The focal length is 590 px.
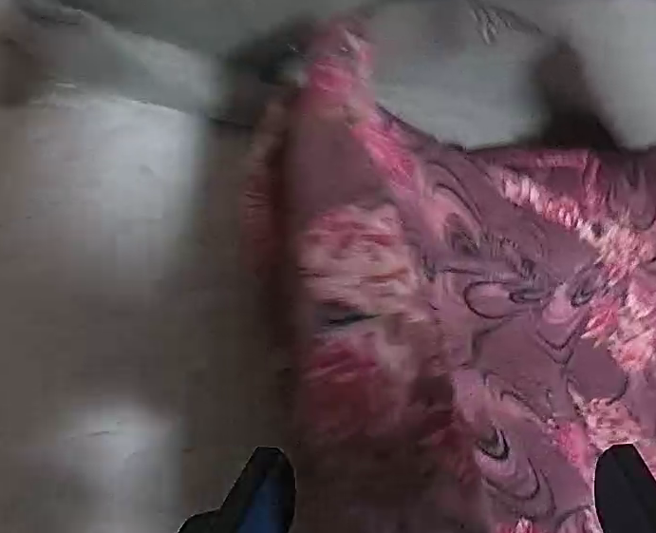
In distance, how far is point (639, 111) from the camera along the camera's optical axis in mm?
190

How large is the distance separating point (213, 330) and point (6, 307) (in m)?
0.07

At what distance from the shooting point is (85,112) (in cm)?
20.8

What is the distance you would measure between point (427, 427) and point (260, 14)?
12.6 centimetres

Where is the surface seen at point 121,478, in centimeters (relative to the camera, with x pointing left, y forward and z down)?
(6.8, 17.1, 6.5)

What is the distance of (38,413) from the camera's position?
168mm

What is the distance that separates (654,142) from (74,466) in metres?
0.24

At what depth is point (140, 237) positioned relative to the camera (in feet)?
0.66

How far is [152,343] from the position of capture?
0.19 m

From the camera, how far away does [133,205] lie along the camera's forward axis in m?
0.20

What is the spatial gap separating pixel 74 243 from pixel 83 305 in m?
0.02

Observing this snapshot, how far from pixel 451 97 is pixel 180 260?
109 mm

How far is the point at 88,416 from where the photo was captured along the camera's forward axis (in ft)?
0.57

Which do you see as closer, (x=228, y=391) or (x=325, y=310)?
(x=325, y=310)

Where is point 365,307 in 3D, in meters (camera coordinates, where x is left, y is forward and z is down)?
(-0.009, 0.132, 0.009)

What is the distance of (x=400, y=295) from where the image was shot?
0.436ft

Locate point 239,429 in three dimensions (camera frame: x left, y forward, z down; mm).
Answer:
(31, 193, 55)

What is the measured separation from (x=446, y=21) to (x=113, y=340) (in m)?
0.15

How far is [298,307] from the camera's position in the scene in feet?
0.44

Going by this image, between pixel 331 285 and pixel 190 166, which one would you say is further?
pixel 190 166

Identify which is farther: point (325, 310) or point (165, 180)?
point (165, 180)
